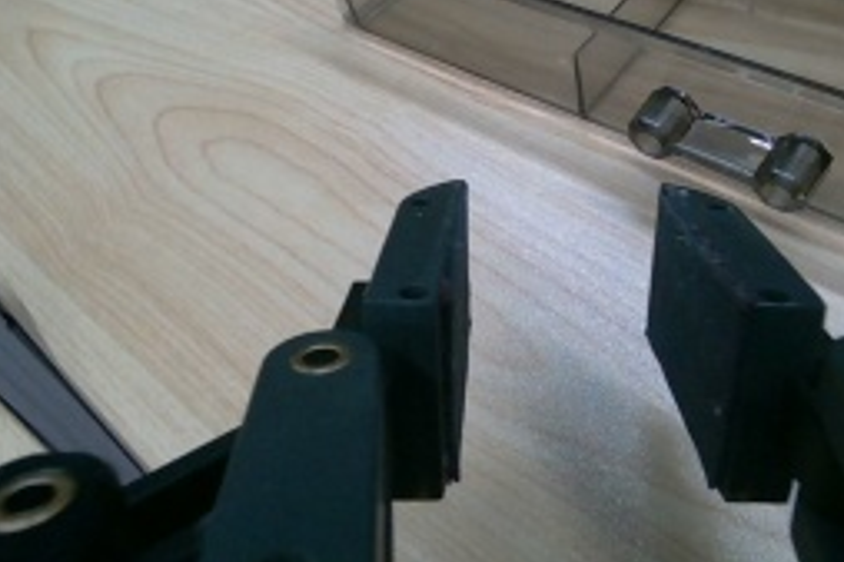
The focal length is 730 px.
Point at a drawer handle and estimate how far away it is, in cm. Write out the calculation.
Position in the image: (729, 147)
Edge pixels: (640, 108), (820, 184)
Apparent size = √((820 - 640)² + (184 - 108)²) = 195 px
True size ≈ 3.4 cm
Distance from the camera = focal length × true size / apparent size = 730 × 3.4 / 195 = 12.7 cm
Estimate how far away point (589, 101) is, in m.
0.155
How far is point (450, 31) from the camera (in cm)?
16.6
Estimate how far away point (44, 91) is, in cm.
20.4
